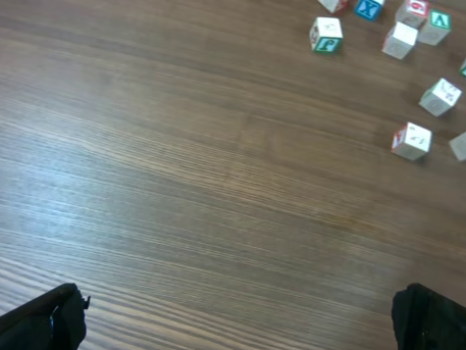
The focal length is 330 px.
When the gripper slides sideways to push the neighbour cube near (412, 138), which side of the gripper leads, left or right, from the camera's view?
Right
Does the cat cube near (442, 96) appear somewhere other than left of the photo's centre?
Yes
